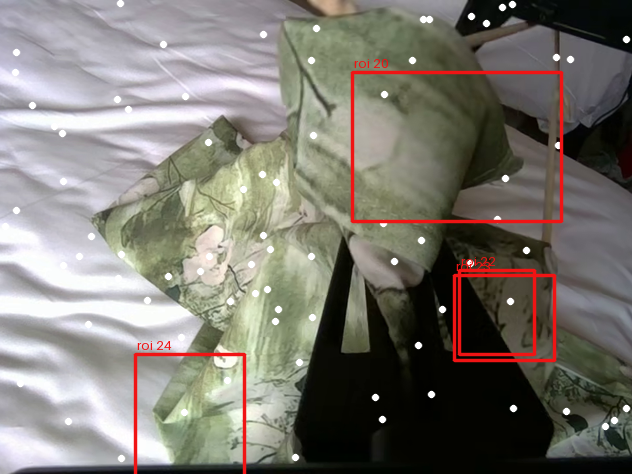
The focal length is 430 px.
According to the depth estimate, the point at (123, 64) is 43.4 centimeters from the camera.
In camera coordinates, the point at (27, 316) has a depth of 30.9 centimeters.
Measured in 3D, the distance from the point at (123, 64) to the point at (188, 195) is 20.0 centimeters.
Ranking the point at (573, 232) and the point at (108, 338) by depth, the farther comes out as the point at (573, 232).
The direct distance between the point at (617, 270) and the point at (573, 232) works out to 5.7 centimeters.
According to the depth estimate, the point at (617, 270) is 40.1 centimeters from the camera.
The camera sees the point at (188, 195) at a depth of 32.4 centimeters.
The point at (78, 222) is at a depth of 34.4 centimeters.
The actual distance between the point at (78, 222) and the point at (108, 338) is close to 9.6 centimeters.
